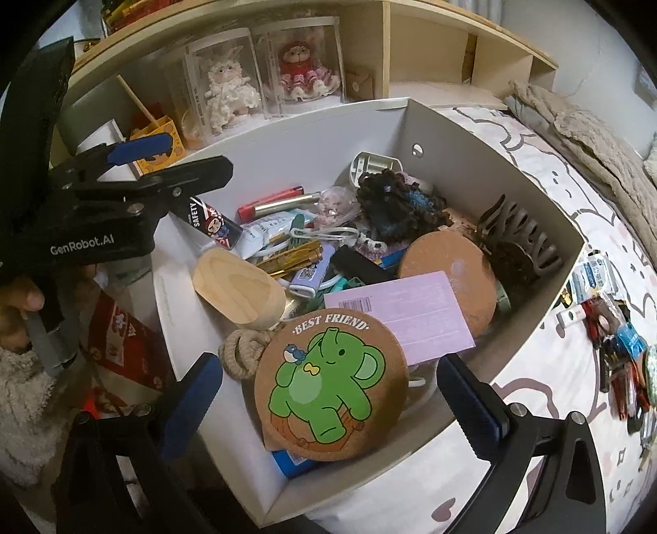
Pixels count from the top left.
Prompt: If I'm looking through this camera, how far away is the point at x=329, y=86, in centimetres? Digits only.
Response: 41.1

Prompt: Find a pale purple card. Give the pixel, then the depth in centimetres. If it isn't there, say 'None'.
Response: x=403, y=312, 16.9 cm

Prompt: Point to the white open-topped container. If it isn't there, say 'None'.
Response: x=513, y=193

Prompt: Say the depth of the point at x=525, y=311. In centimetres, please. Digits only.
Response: 16.2

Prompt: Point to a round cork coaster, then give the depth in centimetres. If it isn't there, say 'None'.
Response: x=333, y=382, 13.8 cm

